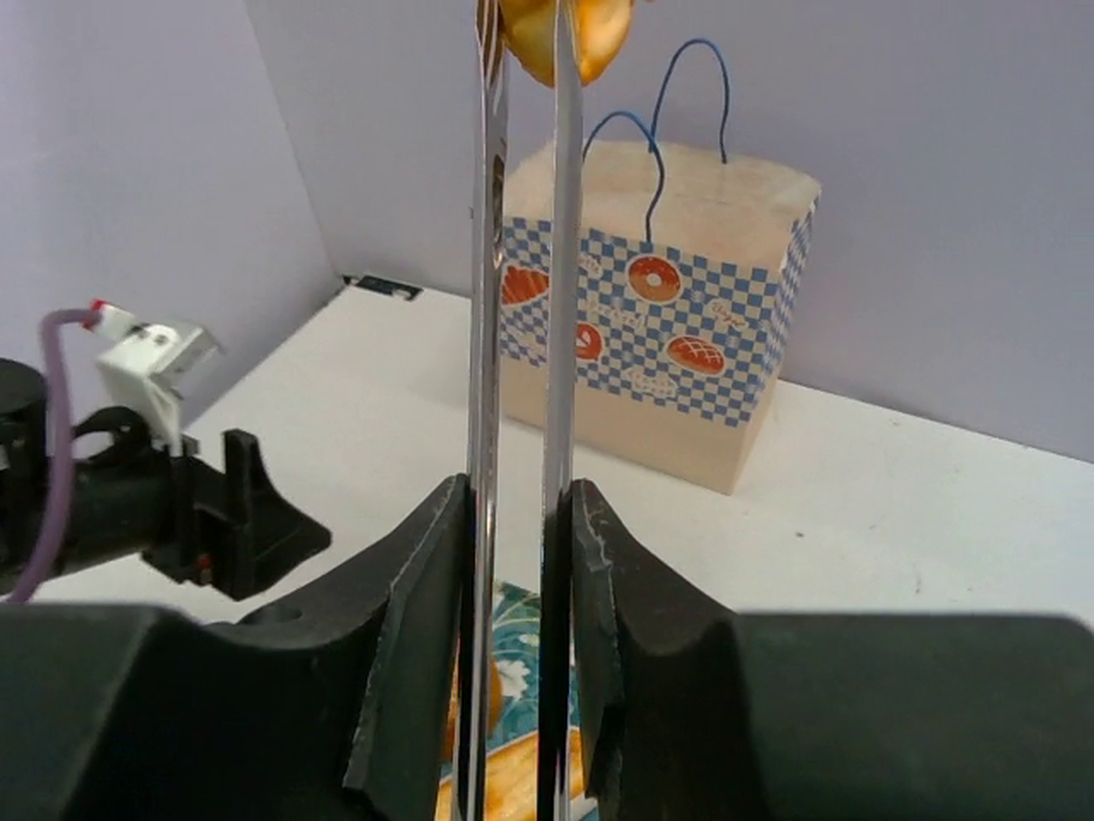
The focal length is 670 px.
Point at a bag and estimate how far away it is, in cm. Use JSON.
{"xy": [696, 235], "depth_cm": 55.0}
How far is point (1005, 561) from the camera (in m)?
0.631
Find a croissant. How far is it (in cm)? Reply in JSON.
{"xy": [602, 26], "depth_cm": 15.0}
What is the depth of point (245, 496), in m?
0.389
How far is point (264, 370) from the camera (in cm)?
89.4
